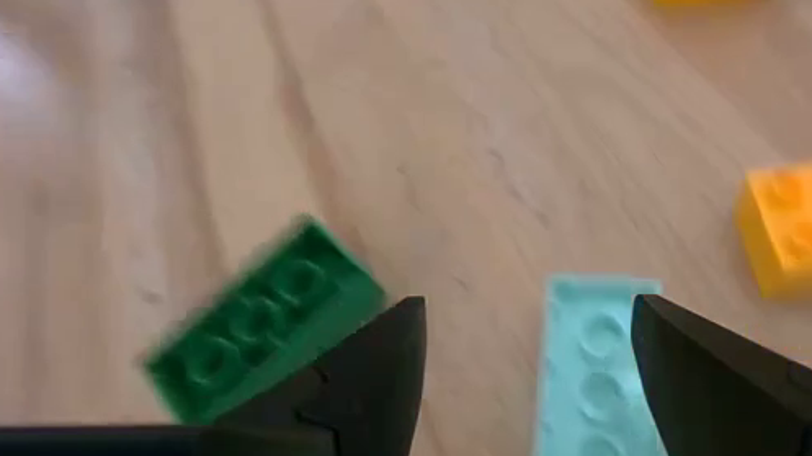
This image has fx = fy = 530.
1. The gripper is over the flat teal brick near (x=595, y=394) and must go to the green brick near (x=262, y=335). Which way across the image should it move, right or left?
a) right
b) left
b
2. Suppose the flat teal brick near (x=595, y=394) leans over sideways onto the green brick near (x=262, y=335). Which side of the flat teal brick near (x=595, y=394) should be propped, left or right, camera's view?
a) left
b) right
a
